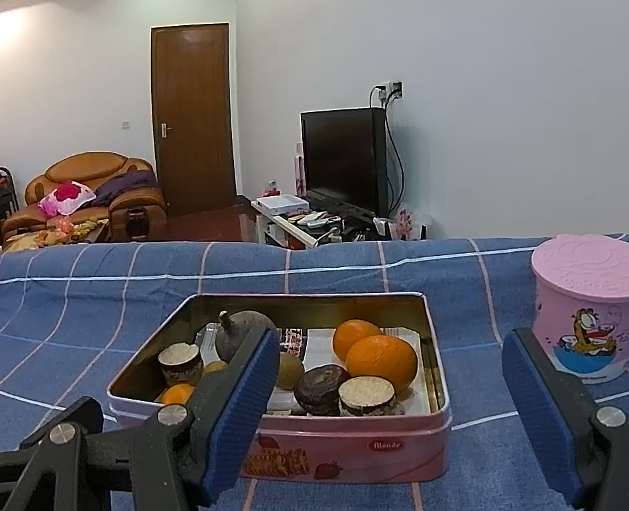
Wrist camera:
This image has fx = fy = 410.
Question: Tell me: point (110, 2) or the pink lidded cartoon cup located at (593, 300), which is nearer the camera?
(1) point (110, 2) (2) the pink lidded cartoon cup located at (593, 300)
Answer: 2

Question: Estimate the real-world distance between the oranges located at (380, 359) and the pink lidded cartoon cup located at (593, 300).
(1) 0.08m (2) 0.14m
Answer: 2

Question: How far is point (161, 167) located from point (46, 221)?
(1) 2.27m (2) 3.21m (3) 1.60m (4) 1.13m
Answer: 3

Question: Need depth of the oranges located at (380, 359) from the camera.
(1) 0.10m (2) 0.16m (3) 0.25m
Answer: 3

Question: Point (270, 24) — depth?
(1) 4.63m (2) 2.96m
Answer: 2

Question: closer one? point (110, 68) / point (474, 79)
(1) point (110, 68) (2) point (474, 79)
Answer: 2

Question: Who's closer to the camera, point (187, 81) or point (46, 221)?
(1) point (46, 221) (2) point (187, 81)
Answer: 1

